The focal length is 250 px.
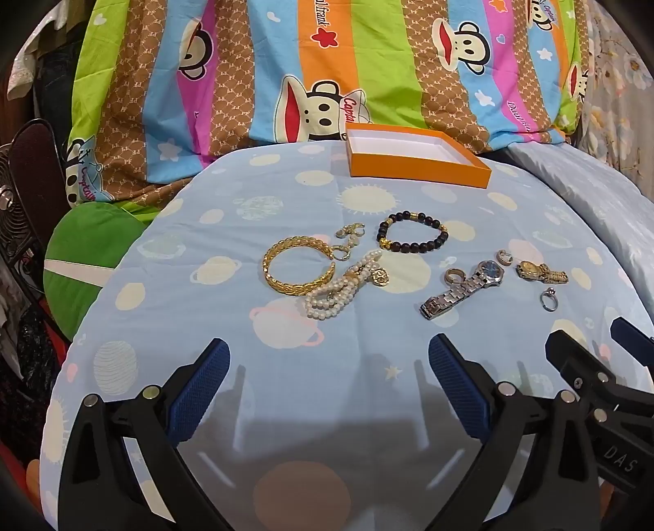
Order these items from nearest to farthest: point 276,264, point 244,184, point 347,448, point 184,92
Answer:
point 347,448 → point 276,264 → point 244,184 → point 184,92

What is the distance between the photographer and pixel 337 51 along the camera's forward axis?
42.4cm

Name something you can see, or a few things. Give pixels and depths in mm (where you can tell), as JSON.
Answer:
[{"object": "striped cartoon-monkey blanket", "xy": [286, 74], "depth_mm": 413}, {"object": "silver ring", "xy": [549, 299]}, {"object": "gold watch", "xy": [542, 273], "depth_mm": 173}, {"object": "empty orange box", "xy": [417, 157]}, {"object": "pearl bracelet", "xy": [341, 288]}, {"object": "silver watch", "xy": [462, 288], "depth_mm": 168}]

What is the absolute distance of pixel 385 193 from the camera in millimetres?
277

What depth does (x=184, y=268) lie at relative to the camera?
0.198 meters

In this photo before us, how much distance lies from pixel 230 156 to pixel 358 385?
44.3 cm

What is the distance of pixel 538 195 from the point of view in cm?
30.6

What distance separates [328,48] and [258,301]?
1.895 ft

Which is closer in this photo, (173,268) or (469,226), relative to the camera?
(173,268)

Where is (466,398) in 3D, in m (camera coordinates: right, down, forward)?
(0.050, 0.048, 0.071)

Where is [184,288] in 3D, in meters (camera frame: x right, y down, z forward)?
(-0.115, 0.019, 0.181)

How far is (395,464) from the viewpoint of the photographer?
0.093 metres

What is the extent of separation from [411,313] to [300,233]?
0.122m

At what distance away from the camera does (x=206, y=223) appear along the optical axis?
0.247 meters

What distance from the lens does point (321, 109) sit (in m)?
0.452

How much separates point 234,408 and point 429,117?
62.8cm
